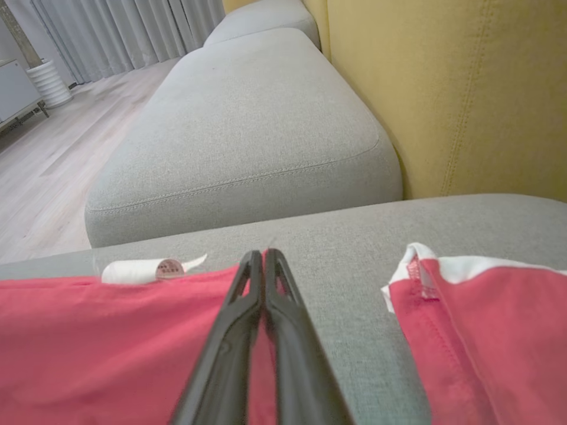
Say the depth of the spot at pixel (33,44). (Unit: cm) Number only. 265.6
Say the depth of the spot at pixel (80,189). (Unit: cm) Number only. 125.7
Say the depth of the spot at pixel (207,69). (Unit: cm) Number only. 86.9
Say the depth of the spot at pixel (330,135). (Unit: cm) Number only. 46.7
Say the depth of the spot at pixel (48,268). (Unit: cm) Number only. 31.3
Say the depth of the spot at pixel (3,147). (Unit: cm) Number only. 202.4
